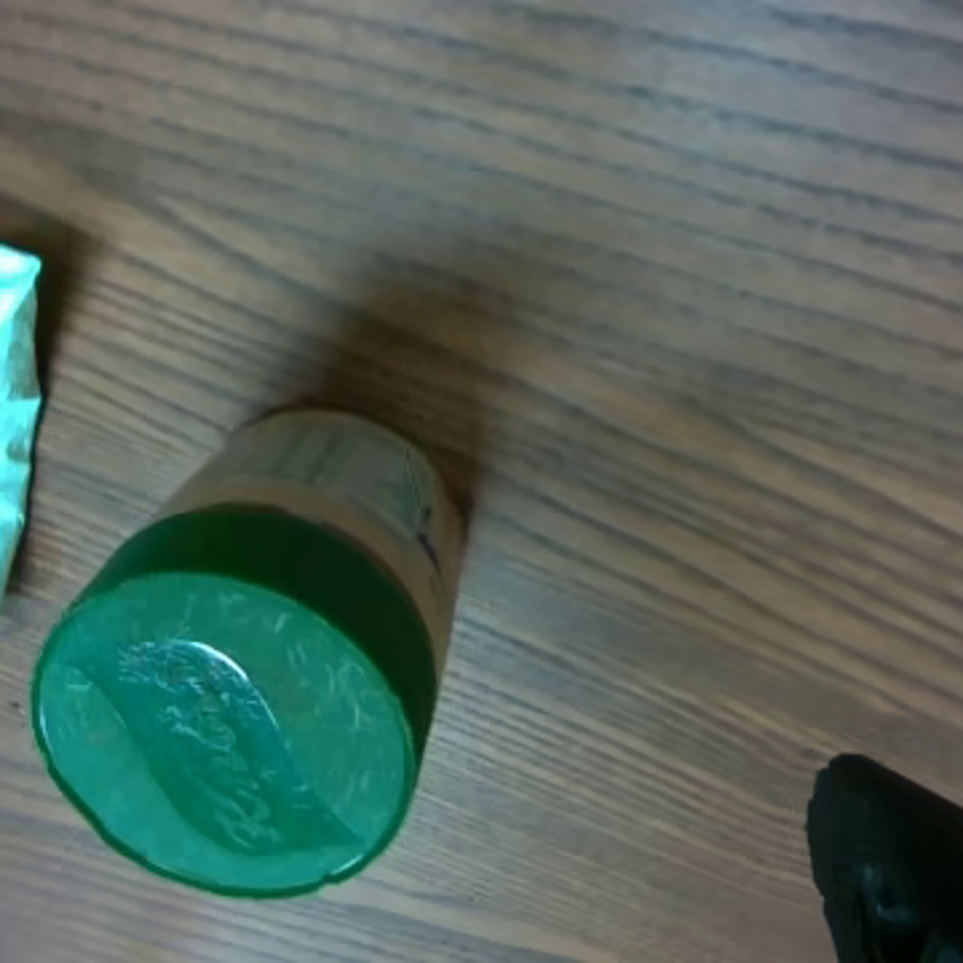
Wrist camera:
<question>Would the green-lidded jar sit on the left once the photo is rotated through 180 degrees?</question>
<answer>no</answer>
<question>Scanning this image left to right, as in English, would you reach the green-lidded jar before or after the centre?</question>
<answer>before</answer>
